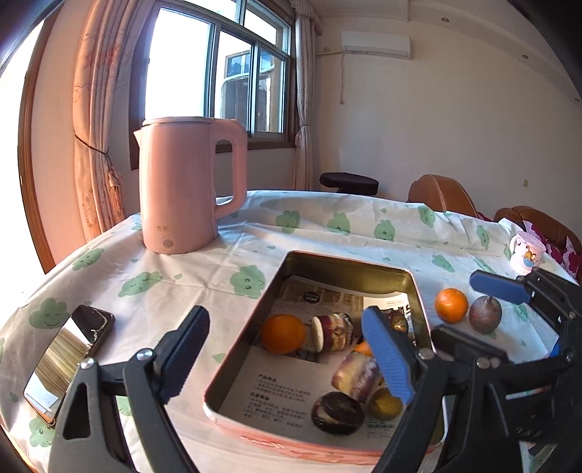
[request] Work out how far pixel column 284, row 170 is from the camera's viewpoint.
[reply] Around 219.4 cm.
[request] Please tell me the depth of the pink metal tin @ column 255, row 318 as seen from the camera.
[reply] The camera is 17.3 cm from the pink metal tin @ column 255, row 318.
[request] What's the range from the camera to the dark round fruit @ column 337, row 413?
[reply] Maybe 11.0 cm.
